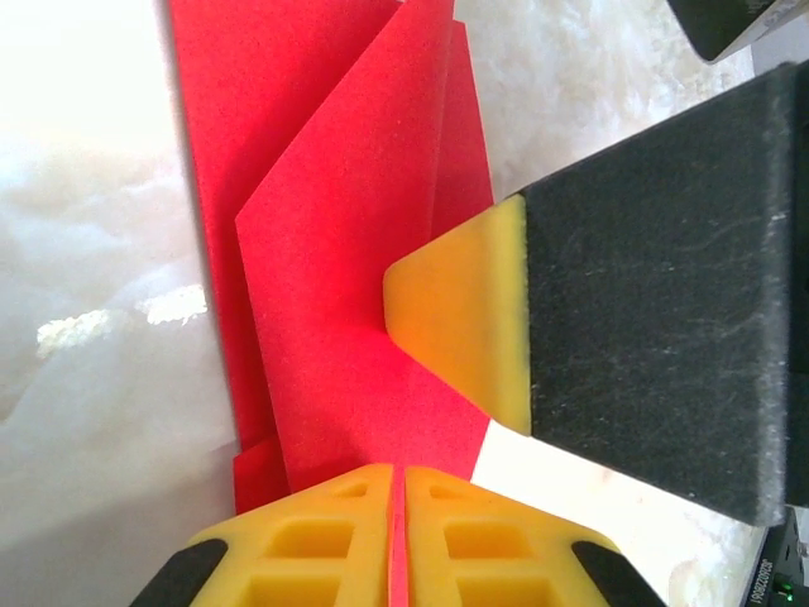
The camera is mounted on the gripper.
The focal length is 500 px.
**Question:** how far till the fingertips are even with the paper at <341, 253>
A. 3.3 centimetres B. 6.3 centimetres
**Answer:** A

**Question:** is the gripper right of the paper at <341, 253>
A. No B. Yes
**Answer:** B

